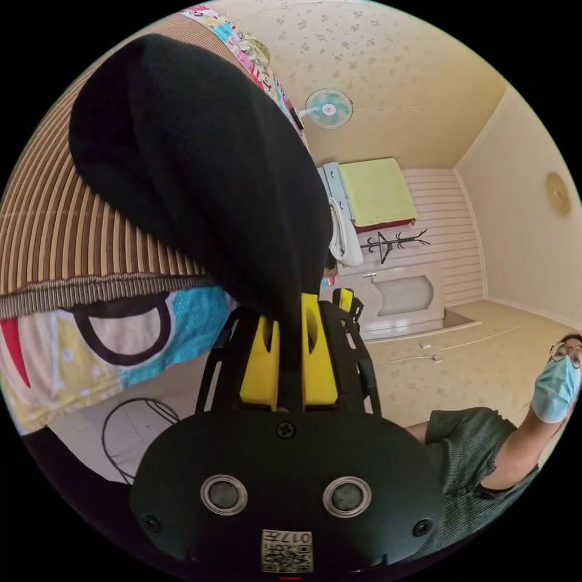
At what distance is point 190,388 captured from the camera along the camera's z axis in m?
0.689

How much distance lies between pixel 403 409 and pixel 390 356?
0.665 m

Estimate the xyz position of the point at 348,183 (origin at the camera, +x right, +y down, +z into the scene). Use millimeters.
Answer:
(754, -1550, 1971)

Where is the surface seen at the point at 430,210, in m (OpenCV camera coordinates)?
(2.139, -1.340, 1.946)

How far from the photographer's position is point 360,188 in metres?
1.946

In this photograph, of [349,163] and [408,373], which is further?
[349,163]

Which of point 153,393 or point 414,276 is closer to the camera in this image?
point 153,393

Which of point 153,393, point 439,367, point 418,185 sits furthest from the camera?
point 418,185

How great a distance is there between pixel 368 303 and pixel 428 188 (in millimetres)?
2172

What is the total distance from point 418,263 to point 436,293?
0.570m

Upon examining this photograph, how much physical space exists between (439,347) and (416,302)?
1295mm

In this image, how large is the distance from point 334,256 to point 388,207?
1842 mm

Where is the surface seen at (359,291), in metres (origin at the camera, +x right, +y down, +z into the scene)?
(1.012, -0.080, 2.533)

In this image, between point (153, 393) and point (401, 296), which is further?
point (401, 296)

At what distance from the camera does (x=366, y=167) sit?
1.859 meters

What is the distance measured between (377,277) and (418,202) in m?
1.411

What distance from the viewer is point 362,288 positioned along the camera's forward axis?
2515 millimetres

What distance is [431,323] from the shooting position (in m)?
2.175

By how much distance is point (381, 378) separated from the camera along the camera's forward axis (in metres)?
1.046

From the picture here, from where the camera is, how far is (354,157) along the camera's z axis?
5.954ft

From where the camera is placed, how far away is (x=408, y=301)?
2289 millimetres

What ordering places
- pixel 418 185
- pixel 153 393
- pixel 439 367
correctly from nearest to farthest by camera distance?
1. pixel 153 393
2. pixel 439 367
3. pixel 418 185

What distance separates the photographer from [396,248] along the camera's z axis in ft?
7.327
